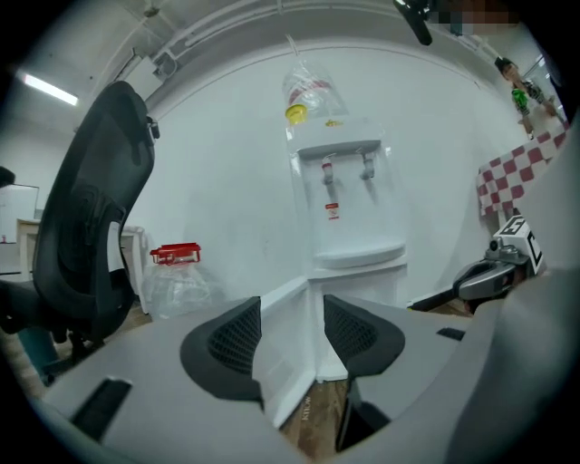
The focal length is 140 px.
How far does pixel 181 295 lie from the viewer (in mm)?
263

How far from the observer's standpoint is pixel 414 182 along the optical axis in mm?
526

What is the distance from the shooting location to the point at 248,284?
67.6cm

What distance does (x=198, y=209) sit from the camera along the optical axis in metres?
0.752

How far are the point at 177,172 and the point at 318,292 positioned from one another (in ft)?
4.013

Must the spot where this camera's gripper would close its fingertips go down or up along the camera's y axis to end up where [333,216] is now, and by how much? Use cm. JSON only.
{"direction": "up", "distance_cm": 9.4}

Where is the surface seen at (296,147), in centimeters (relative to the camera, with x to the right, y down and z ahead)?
(1.6, -23.3, 34.3)

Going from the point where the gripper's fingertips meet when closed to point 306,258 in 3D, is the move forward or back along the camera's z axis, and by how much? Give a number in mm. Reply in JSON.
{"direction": "forward", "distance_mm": 224}

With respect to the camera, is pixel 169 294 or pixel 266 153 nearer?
pixel 169 294

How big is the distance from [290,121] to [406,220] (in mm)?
446

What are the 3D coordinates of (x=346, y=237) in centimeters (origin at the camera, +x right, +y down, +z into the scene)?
(14.6, 1.7, 34.3)

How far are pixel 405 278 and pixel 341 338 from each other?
1.295 feet

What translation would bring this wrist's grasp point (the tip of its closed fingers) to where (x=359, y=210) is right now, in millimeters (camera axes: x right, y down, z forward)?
(174, -109, 231)

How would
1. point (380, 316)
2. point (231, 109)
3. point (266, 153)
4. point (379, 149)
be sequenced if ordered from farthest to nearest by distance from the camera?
point (231, 109) → point (266, 153) → point (379, 149) → point (380, 316)

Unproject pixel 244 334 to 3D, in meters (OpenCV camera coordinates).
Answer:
(-0.031, 0.069, 0.075)

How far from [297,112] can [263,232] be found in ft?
1.704

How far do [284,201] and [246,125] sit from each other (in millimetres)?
587

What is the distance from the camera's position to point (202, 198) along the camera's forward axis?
2.463 feet

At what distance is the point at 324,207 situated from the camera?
355 millimetres

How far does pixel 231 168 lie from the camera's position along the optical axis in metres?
0.719

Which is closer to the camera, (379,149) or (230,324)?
(230,324)

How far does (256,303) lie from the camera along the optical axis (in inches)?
3.63

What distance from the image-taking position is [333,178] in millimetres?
355

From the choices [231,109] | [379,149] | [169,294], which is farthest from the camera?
[231,109]

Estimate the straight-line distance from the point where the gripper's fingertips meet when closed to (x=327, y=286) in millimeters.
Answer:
279

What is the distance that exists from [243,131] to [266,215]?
57.3 cm
